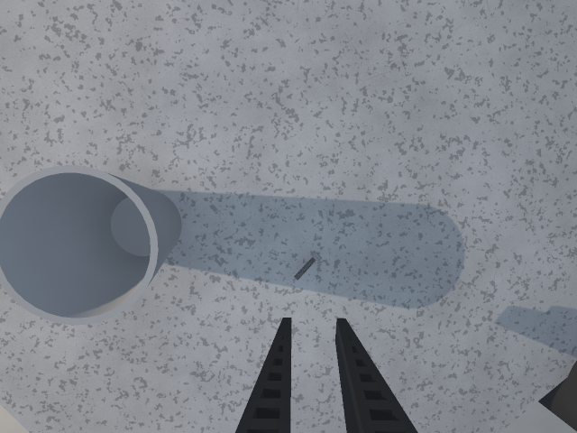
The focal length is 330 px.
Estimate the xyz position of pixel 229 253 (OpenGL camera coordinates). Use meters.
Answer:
(-0.039, -0.025, -0.217)

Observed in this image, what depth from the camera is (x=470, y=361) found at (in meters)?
0.238

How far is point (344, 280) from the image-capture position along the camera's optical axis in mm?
225

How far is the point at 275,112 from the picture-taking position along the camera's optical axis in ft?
0.694

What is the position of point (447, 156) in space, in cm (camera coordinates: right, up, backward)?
(10.9, 4.1, -22.3)

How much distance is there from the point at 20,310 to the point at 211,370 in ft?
0.423

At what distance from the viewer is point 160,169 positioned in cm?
20.9

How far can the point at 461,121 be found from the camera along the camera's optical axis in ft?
0.727

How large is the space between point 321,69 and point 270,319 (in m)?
0.171

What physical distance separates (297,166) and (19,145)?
0.173 meters

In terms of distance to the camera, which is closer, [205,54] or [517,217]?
[205,54]

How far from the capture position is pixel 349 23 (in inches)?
8.28

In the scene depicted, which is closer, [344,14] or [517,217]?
[344,14]

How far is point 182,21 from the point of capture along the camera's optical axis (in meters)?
0.202

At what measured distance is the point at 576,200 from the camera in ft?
0.766

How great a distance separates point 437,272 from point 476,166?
0.079 m

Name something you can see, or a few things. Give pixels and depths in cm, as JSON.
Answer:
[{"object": "cup", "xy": [82, 243], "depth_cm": 17.8}, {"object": "bolt", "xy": [308, 264], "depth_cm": 21.7}]
